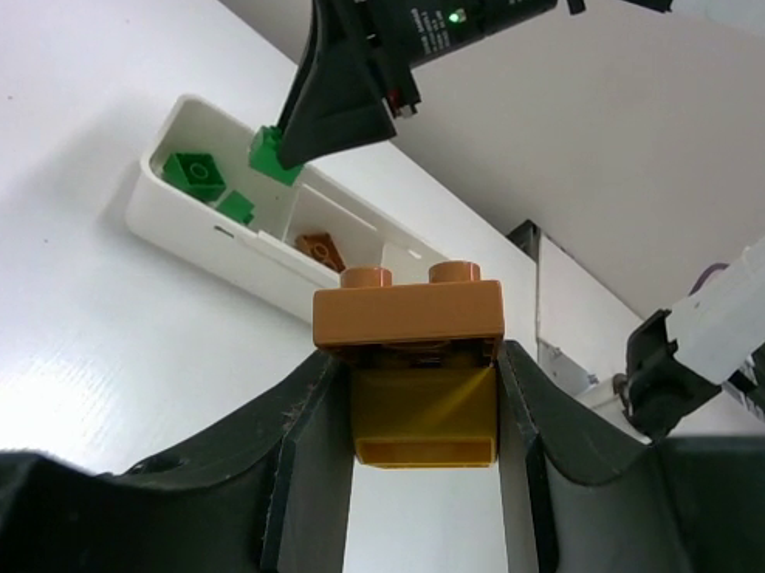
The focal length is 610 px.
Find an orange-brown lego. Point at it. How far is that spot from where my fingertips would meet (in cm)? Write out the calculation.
Where the fingertips would meet: at (427, 352), depth ~ 14.9 cm
Orange-brown lego: at (443, 321), depth ~ 10.1 cm
Forward = object depth - fingertip depth = 10.1 - 14.9 = -4.8 cm
Right of the fingertips ~ 0.5 cm
Down from the fingertips ~ -1.1 cm
Straight-line distance = sqrt(forward**2 + right**2 + down**2) = sqrt((-4.8)**2 + 0.5**2 + (-1.1)**2) = 4.9 cm
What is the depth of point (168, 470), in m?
0.070
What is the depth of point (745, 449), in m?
0.033
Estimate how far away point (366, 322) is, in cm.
10.1
